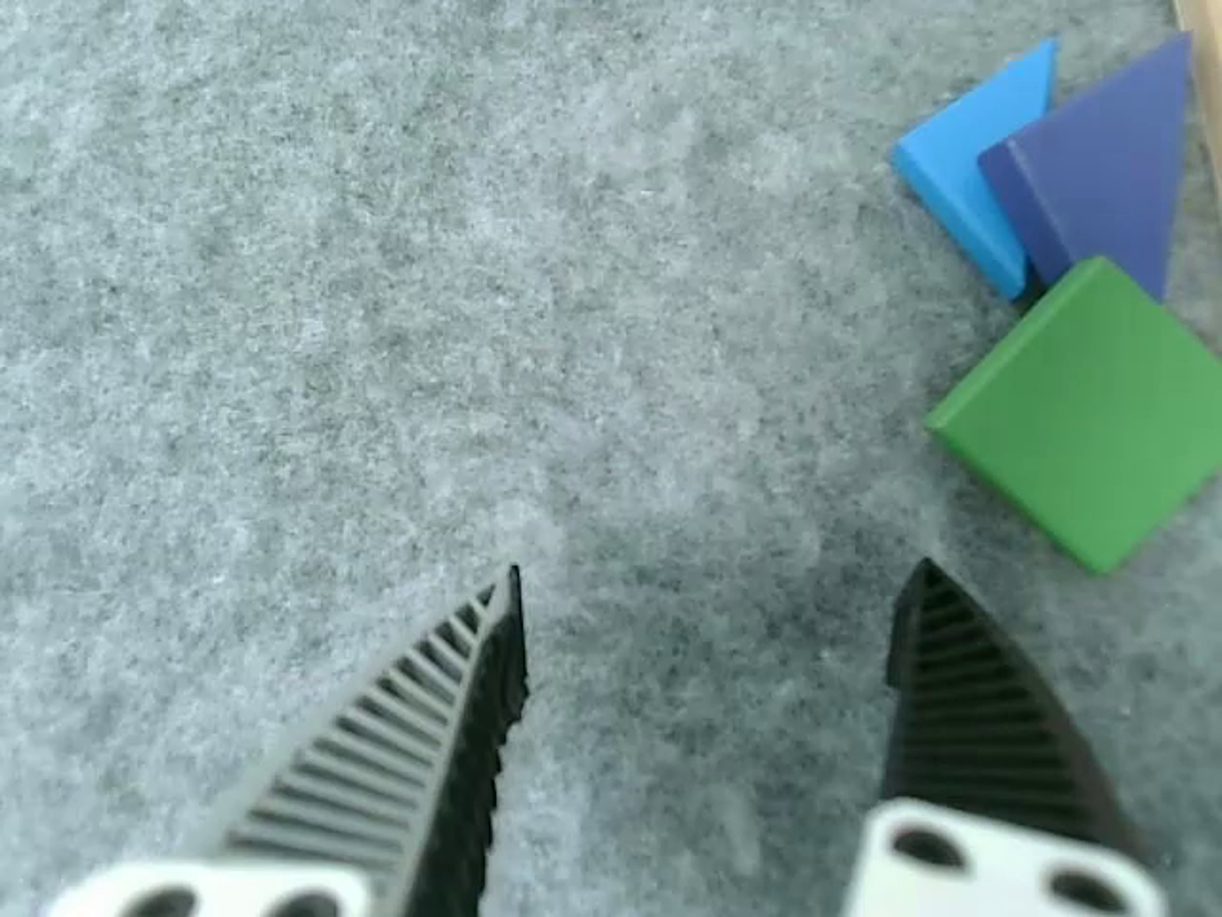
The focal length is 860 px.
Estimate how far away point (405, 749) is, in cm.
9.0
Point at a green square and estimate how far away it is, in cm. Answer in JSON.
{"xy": [1089, 415], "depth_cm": 11.6}
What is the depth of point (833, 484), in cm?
13.2
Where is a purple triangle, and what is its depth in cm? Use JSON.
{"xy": [1083, 182], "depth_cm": 12.6}
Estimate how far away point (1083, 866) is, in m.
0.068
